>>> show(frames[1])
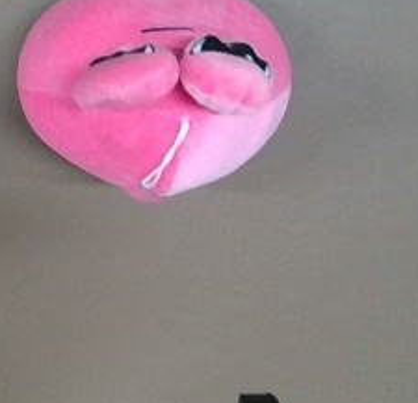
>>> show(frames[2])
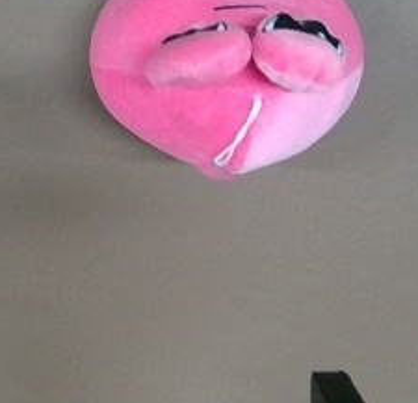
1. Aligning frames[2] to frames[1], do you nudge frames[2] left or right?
left
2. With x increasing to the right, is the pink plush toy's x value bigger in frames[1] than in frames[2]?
no
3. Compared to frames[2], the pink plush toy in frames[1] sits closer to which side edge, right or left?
left
